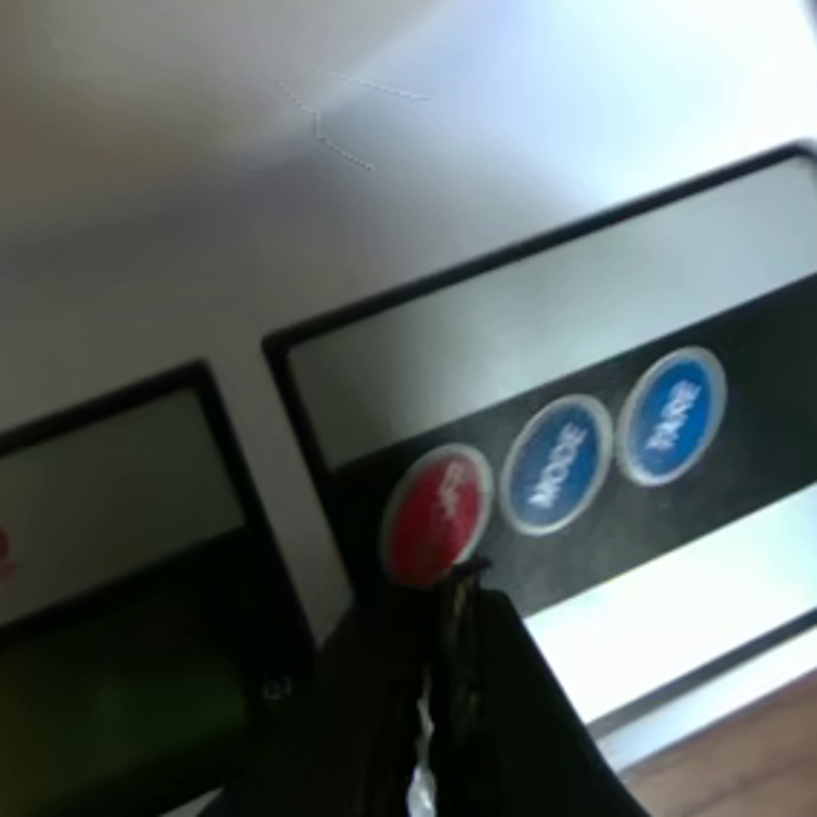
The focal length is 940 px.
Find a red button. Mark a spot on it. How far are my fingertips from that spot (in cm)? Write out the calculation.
Where the fingertips would meet: pixel (426, 650), depth ≈ 9.5 cm
Red button: pixel (438, 510), depth ≈ 9.8 cm
Forward = object depth - fingertip depth = 9.8 - 9.5 = 0.3 cm
Right of the fingertips ≈ 0.1 cm
Down from the fingertips ≈ -1.4 cm
Distance = √(forward² + right² + down²) = √(0.3² + 0.1² + (-1.4)²) = 1.4 cm
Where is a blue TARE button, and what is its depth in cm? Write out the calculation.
Pixel: (668, 415)
Edge pixels: (634, 482), (709, 352)
Span in the image = √((709 - 634)² + (482 - 352)²) = 150 px
True span ≈ 1.7 cm
Depth = focal length × true span / span in the image = 940 × 1.7 / 150 = 10.7 cm
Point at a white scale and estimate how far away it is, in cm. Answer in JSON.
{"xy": [565, 260], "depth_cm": 10.0}
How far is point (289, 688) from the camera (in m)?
0.10
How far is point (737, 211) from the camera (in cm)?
10.5
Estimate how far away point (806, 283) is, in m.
0.11
